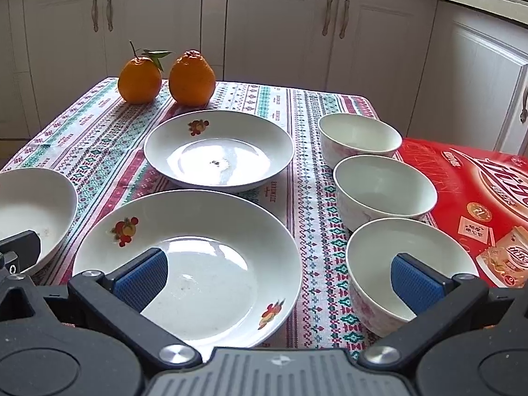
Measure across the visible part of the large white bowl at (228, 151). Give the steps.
Real size ≈ 18.0 cm
Edges: (144, 143), (292, 157)
Size in pixels = sqrt((292 - 144)^2 + (157 - 143)^2) = 149 px
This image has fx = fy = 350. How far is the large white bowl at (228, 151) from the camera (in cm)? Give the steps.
Depth = focal length * real size / size in pixels = 350 * 18.0 / 149 = 42.3 cm
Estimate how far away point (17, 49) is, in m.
1.052
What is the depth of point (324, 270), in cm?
30.2
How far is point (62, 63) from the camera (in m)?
1.121
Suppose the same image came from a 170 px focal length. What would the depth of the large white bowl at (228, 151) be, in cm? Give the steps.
Depth = focal length * real size / size in pixels = 170 * 18.0 / 149 = 20.5 cm
